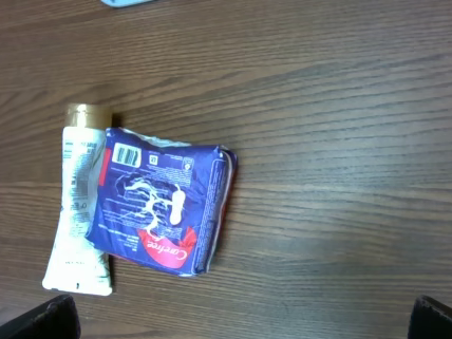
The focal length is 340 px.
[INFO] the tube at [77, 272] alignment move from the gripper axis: 18.4 centimetres to the left, 17.2 centimetres down
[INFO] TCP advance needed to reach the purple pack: 22.4 centimetres
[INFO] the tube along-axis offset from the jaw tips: 23.3 centimetres
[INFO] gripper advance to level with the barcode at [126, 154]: 24.6 centimetres
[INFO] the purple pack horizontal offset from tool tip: 7.2 centimetres to the left
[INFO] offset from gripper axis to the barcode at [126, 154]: 11.5 centimetres to the left, 3.8 centimetres down
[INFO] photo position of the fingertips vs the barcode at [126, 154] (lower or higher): lower
